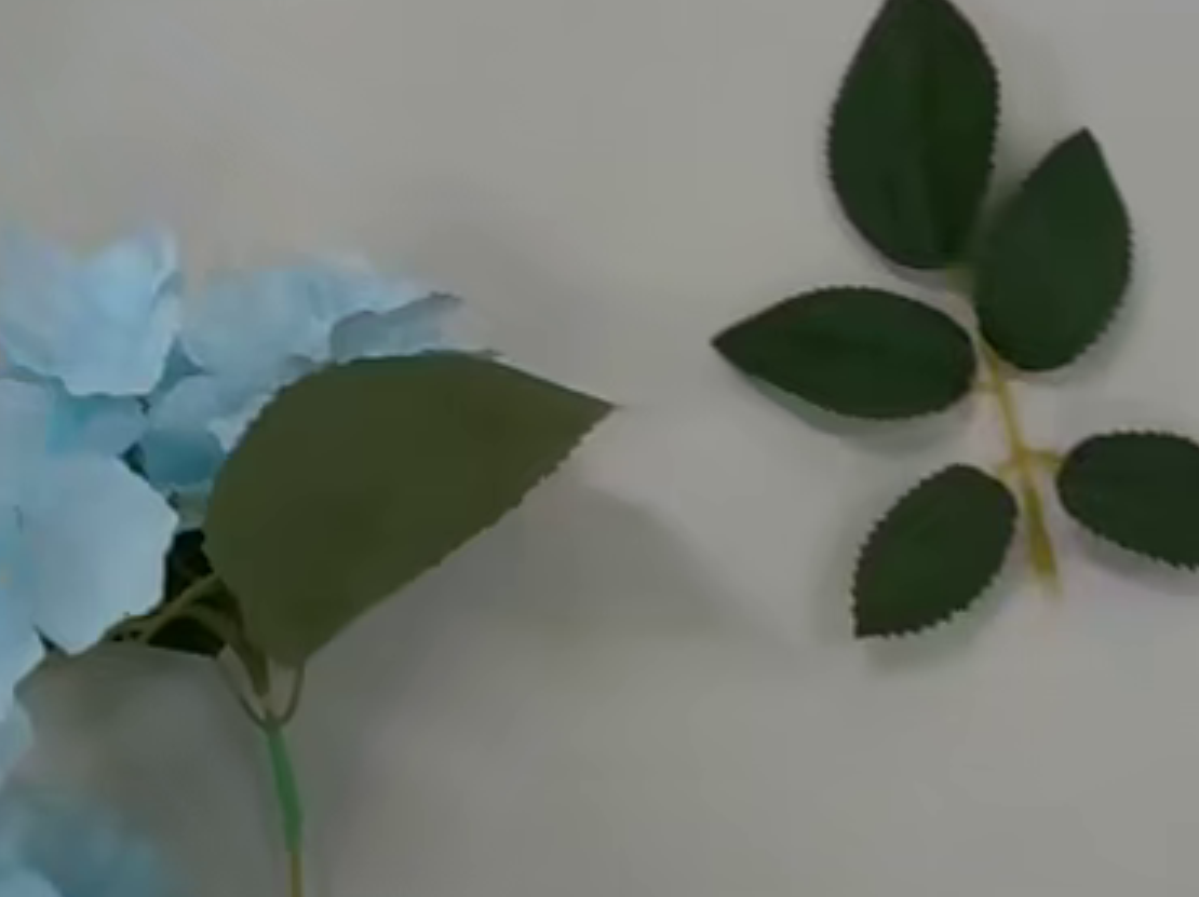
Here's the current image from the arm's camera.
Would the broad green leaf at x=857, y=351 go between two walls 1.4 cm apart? No.
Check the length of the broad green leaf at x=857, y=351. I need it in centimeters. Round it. About 6 cm.
